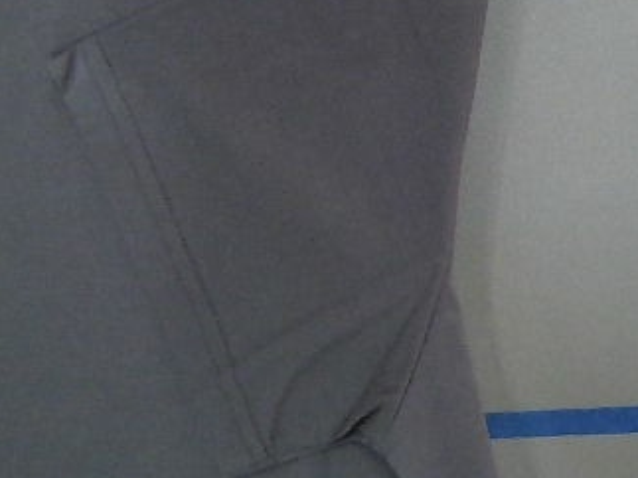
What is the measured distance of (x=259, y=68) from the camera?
0.345 m

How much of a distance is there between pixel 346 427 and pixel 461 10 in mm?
159

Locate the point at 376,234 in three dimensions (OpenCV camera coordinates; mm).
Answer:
(21, -2, 337)

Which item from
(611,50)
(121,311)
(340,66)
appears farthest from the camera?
(121,311)

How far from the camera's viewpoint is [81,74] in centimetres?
36.4

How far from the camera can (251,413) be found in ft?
1.169

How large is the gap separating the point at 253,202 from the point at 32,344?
106 mm

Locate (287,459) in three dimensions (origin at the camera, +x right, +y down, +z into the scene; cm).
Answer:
(-1.1, 8.2, 35.4)

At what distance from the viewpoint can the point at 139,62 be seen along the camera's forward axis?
35.8cm

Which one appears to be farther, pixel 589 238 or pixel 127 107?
pixel 127 107

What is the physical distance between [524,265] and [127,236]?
0.152m

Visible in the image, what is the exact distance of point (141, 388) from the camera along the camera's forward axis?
368mm

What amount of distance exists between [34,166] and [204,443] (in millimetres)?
126

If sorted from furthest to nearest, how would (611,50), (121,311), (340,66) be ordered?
1. (121,311)
2. (340,66)
3. (611,50)

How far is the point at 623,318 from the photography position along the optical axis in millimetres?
319

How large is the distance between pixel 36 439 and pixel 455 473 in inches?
6.47

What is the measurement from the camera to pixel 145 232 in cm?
36.2

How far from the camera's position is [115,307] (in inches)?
14.51

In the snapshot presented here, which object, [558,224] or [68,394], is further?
[68,394]

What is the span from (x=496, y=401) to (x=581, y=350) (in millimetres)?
36

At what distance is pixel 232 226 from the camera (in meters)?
0.352

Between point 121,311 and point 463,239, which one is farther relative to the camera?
point 121,311

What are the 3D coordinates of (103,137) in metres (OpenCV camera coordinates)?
(-0.082, -0.040, 0.364)
